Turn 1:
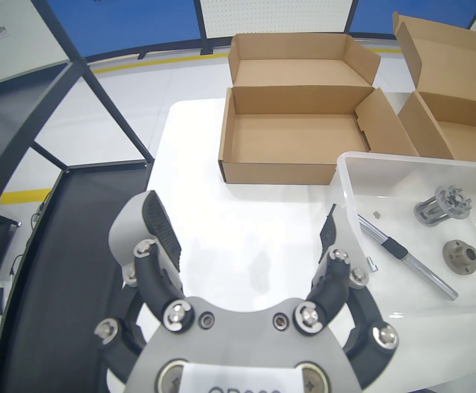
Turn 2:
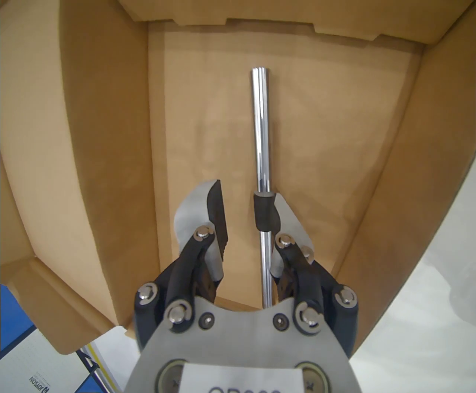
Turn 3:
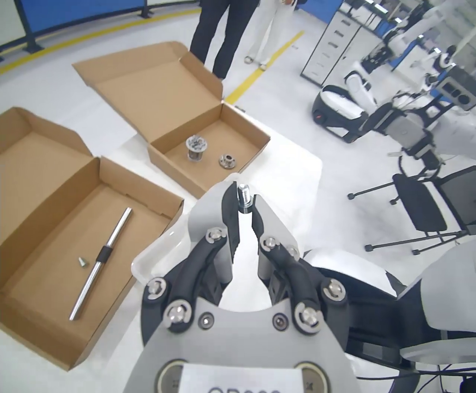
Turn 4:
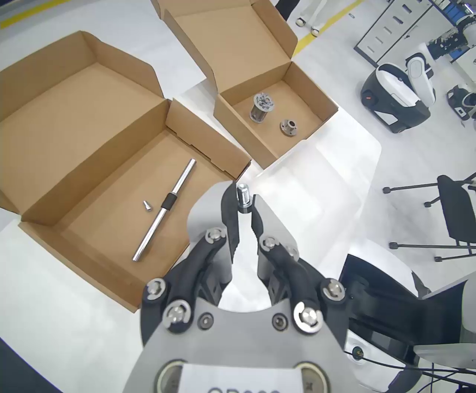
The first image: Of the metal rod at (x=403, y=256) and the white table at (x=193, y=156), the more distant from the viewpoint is the white table.
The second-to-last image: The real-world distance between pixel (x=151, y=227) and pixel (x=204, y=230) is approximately 36.6 centimeters.
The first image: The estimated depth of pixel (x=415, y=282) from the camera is 24.7 centimeters.
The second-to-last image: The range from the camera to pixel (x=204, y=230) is 10.5 centimeters.
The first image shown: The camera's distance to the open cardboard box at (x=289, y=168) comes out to 29.1 centimeters.
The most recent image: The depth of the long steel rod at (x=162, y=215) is 34.2 centimeters.
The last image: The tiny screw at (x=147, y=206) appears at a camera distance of 34.1 centimeters.
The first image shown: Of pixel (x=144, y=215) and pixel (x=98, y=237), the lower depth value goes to pixel (x=144, y=215).
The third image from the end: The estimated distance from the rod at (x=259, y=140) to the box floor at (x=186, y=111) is 7.1 centimeters.
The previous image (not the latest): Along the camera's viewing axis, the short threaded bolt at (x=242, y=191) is 13.1 centimeters out.
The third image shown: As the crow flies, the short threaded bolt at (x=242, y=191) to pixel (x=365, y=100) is 247.3 centimeters.
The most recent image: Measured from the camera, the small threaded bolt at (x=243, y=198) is 13.3 centimeters away.
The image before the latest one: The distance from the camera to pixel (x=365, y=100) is 187.8 centimeters.
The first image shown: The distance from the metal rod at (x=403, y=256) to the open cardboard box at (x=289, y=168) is 21.5 centimeters.
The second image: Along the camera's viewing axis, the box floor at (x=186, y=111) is 15.3 centimeters out.
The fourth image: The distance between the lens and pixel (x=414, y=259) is 144.1 centimeters.
